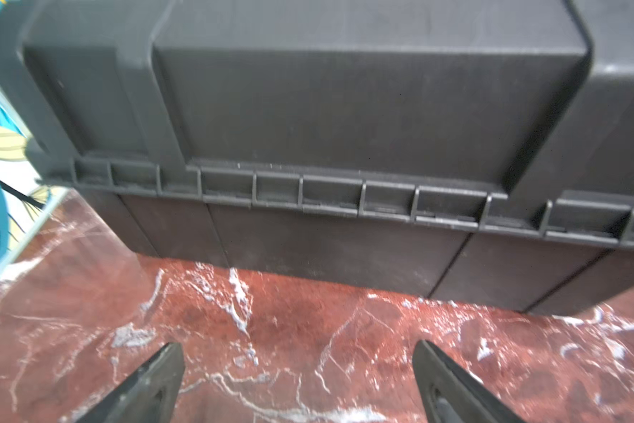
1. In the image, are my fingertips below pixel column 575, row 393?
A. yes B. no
B
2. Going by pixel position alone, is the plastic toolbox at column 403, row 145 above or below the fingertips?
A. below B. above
B
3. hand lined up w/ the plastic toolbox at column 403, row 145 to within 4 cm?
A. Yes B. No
B
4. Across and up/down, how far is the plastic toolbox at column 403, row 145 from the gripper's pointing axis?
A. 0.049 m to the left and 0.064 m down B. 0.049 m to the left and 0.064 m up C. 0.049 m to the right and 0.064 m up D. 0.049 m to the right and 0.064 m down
C
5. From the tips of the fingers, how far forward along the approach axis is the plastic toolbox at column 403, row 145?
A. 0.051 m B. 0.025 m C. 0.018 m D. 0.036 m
A
